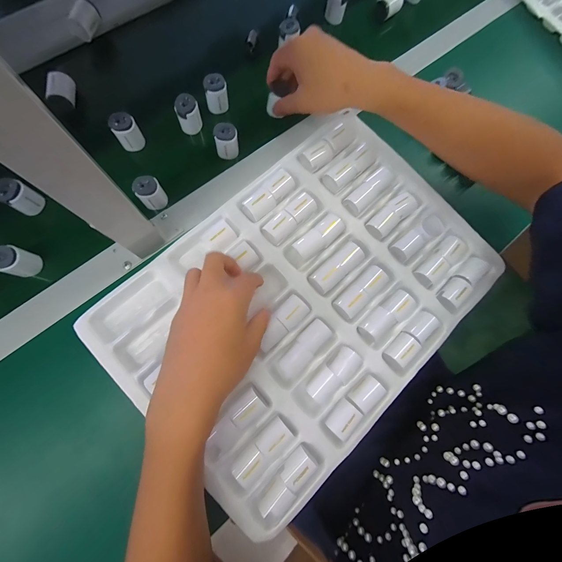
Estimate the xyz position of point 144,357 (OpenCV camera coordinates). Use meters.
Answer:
(-0.161, 0.091, 0.317)

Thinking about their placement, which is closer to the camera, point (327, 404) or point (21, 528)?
point (327, 404)

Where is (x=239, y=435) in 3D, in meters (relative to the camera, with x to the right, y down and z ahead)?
(-0.044, 0.165, 0.288)

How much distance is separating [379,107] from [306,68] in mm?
98

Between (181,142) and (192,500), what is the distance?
45.1 centimetres

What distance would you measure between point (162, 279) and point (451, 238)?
375 millimetres

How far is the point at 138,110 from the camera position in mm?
394

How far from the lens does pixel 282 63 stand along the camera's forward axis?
0.334 metres

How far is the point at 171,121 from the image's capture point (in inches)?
16.11

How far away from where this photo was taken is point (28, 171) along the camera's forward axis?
0.168 meters

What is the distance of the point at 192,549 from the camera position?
0.221 m

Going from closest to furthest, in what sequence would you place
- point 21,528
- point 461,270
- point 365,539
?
point 365,539, point 461,270, point 21,528

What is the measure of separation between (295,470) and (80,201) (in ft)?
1.066

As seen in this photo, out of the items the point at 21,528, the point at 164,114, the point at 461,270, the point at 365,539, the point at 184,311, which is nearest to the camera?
the point at 184,311

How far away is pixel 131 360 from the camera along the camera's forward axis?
12.13 inches

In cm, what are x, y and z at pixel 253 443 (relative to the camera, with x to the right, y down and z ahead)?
(-2.9, 17.4, 28.5)

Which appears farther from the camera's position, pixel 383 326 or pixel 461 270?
pixel 461 270

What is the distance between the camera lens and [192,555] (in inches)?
8.65

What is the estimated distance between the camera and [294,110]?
36.5 centimetres

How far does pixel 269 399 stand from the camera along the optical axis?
306mm

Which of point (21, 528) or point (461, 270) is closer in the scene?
point (461, 270)

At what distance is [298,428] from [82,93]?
0.545 meters

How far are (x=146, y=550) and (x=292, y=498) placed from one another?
136 mm
